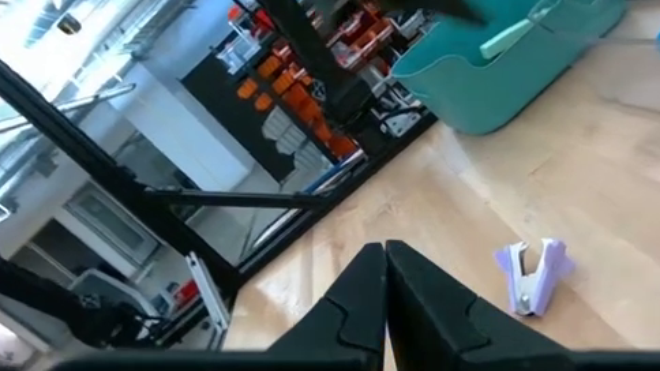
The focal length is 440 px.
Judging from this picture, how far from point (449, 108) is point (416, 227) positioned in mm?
153

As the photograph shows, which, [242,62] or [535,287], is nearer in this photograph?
[535,287]

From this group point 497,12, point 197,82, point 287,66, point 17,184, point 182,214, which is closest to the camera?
point 497,12

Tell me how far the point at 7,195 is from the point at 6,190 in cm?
5.6

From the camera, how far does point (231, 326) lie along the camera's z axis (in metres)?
0.699

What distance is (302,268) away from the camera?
66.2cm

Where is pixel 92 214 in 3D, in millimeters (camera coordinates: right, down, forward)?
(-2512, 308, 4704)

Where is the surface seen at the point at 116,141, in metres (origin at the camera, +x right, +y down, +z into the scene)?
(-2.318, -0.483, 4.839)

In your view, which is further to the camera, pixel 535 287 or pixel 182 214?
pixel 182 214

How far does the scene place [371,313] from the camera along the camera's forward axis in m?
0.069

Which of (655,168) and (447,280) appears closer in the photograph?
(447,280)

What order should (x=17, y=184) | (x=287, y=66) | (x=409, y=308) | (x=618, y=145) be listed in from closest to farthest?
(x=409, y=308) < (x=618, y=145) < (x=287, y=66) < (x=17, y=184)

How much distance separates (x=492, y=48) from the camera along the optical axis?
0.619m

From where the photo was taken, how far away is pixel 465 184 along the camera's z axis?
494 mm

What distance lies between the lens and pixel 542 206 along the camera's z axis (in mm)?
373

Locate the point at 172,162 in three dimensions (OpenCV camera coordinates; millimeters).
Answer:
(-1772, -255, 5015)

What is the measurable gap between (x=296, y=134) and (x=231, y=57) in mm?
649

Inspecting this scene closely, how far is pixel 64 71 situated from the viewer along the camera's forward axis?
4.196 metres

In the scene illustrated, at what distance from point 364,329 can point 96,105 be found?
17.749 feet

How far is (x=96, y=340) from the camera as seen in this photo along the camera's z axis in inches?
32.82

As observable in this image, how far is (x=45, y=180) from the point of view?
4.579 m

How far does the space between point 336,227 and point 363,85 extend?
0.742 feet

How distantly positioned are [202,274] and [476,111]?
522 mm
